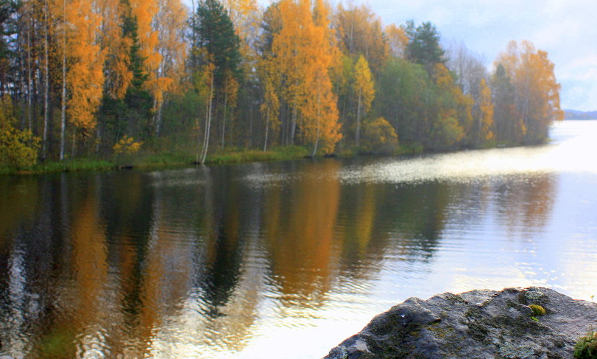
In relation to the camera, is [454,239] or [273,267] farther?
[454,239]

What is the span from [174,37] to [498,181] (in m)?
26.4

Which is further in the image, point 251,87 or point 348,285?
point 251,87

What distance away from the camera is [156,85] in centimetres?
3757

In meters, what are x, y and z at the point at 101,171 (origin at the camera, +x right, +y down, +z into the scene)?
(-11.14, -0.44, 32.42)

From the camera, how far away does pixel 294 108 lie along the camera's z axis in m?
46.7

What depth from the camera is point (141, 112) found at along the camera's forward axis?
124 feet

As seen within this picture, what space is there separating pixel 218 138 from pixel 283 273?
1286 inches

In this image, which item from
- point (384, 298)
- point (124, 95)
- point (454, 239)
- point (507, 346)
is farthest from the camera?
point (124, 95)

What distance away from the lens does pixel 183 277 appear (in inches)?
430

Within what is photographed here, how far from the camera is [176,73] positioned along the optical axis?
4249 centimetres

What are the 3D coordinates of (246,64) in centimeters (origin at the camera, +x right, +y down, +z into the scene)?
(-426, -938, 4682)

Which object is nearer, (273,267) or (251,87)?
(273,267)

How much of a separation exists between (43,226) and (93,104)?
64.8 ft

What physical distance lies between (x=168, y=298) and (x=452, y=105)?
5560cm

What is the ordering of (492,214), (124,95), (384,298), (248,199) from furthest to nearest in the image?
(124,95) → (248,199) → (492,214) → (384,298)

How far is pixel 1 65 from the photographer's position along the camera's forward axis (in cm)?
3189

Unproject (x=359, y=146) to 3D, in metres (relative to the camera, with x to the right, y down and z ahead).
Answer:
(5.71, -3.07, 52.51)

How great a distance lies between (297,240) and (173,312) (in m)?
5.76

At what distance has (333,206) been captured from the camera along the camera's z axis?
2007cm

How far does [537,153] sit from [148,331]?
53.4 m

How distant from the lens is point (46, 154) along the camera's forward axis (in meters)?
32.6

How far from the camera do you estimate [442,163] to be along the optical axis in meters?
41.8
